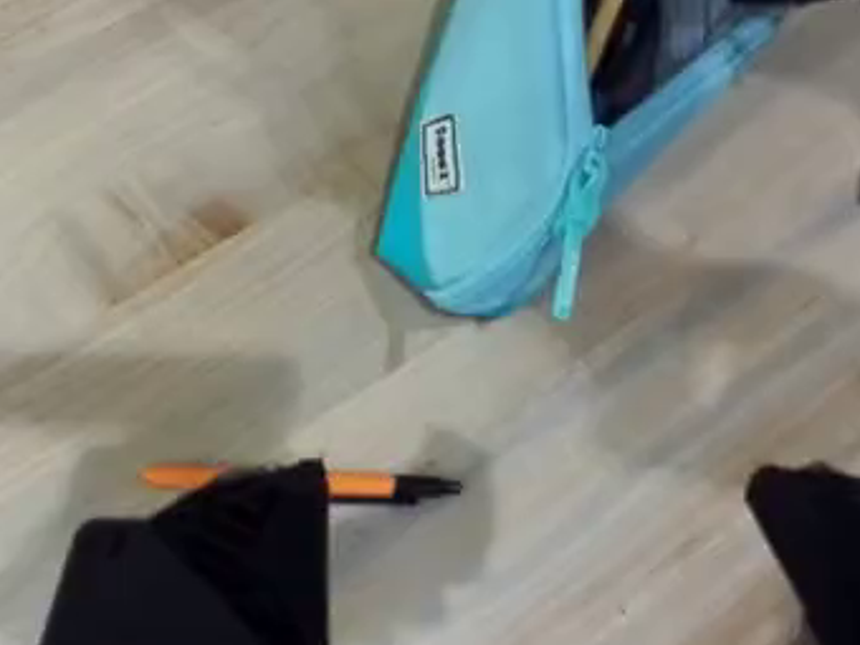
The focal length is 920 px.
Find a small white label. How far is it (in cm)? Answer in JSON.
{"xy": [443, 158], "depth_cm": 39.8}
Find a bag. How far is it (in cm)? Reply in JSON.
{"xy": [517, 168], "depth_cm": 37.2}
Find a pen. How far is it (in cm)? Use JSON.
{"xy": [370, 486], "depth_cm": 42.3}
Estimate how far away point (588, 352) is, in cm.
46.0
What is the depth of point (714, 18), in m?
0.41
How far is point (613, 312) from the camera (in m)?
0.46
